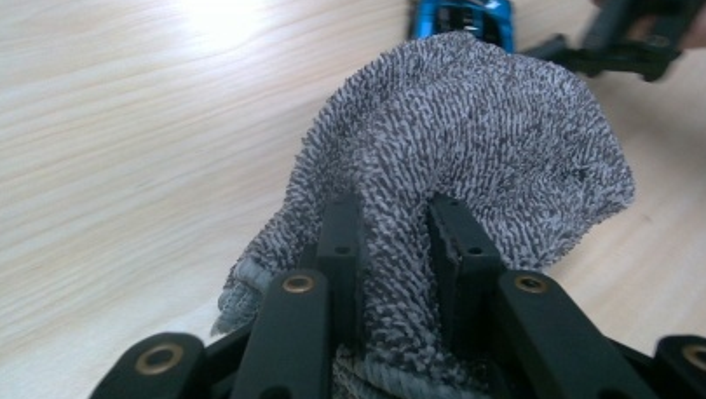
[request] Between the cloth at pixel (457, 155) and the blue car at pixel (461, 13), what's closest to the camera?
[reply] the cloth
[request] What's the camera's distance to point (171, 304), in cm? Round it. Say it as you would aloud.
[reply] fifteen centimetres
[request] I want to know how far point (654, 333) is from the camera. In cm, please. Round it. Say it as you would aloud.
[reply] eighteen centimetres
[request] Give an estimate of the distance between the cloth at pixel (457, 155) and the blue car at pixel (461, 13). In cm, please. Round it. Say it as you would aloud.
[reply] sixteen centimetres
